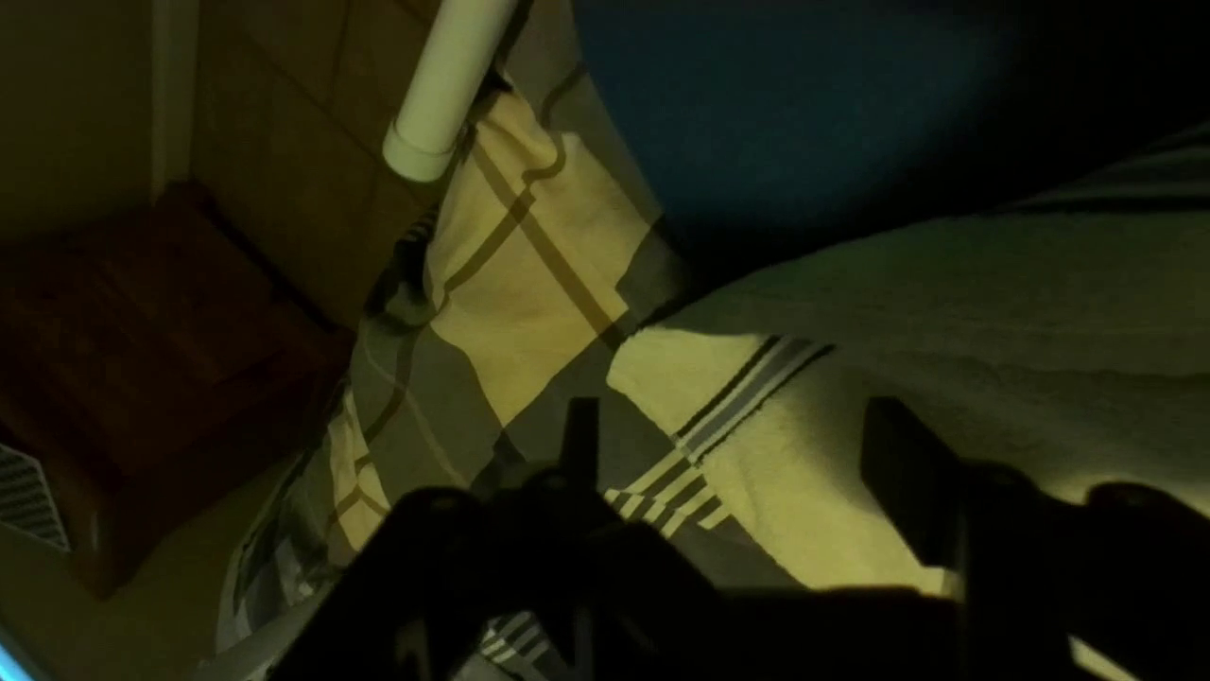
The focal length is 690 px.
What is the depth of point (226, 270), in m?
1.644
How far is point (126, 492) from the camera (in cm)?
132.7
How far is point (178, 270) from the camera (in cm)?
160.4
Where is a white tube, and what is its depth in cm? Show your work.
Pixel: (413, 148)
Opposite edges: (416, 70), (475, 95)
Span in the image = √((475 − 416)² + (95 − 70)²) = 64 px
Real span ≈ 2.9 cm
Depth = focal length × real span ÷ span in the image = 690 × 2.9 ÷ 64 = 31.3 cm
